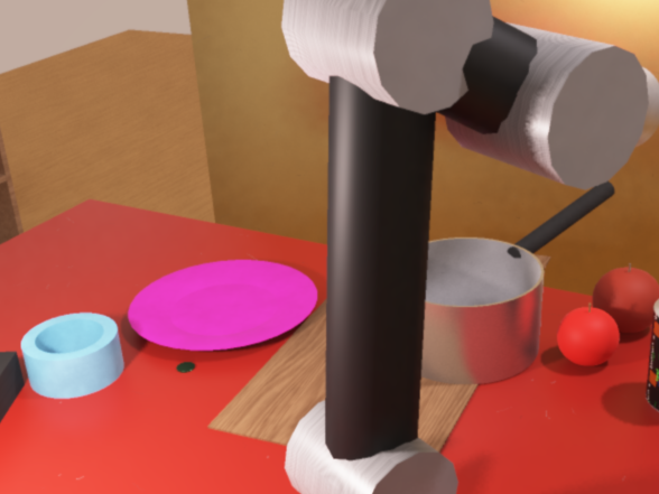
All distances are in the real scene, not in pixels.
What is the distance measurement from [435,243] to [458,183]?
0.49 m

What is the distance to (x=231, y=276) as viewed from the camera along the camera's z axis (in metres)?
1.30

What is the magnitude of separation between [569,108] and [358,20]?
0.14 metres

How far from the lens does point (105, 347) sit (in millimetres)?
1085

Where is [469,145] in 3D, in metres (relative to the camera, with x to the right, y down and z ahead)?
(0.097, -0.071, 0.691)

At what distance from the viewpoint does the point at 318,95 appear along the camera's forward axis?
170.0 centimetres

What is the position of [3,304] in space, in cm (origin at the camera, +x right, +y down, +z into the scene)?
(-42.4, 7.5, 129.7)

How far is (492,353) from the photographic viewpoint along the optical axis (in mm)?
1035

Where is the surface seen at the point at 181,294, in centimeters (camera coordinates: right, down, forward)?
(-19.0, 6.0, 127.1)

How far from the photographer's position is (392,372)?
2.250 ft

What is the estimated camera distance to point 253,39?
1.72 meters

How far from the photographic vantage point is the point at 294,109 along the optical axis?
173.8cm

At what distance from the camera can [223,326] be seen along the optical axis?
3.907 feet

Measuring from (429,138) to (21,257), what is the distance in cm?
93.9

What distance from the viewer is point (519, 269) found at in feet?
3.72
